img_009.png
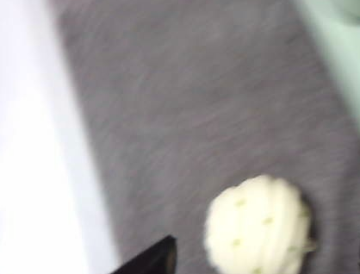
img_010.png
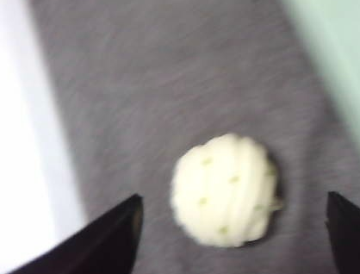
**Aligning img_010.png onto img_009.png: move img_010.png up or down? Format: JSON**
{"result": "down"}

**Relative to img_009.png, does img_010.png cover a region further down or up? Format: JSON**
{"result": "down"}

